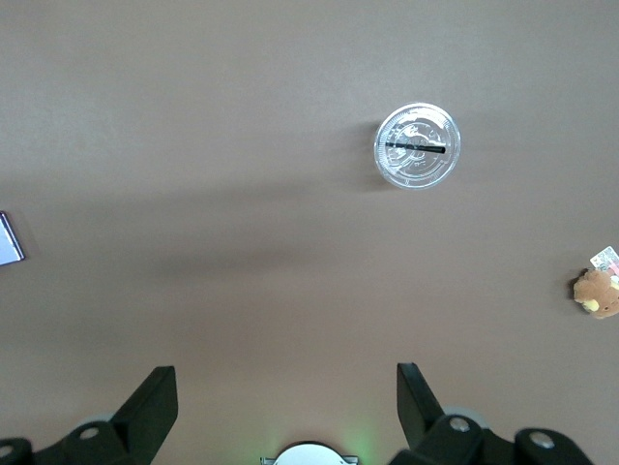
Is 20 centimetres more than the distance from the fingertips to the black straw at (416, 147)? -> no
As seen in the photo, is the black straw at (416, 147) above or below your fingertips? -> above
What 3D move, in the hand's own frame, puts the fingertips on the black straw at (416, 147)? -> right: 13.6 centimetres, up: 12.8 centimetres and forward: 29.0 centimetres
